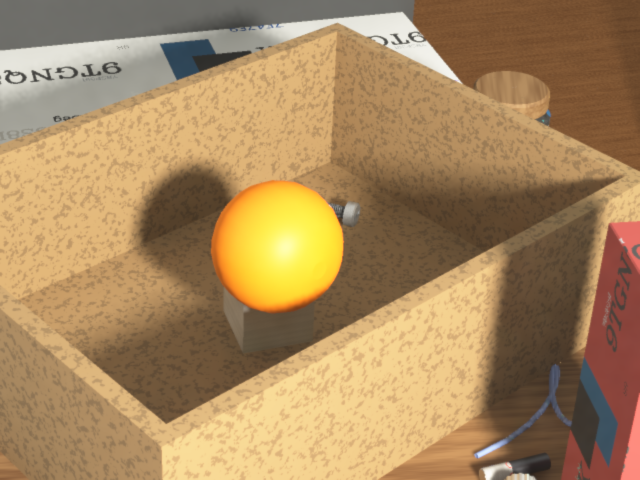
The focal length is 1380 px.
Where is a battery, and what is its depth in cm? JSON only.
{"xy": [516, 467], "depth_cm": 82.8}
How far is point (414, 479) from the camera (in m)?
0.829
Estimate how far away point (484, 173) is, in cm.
100.0
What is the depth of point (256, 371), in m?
0.903
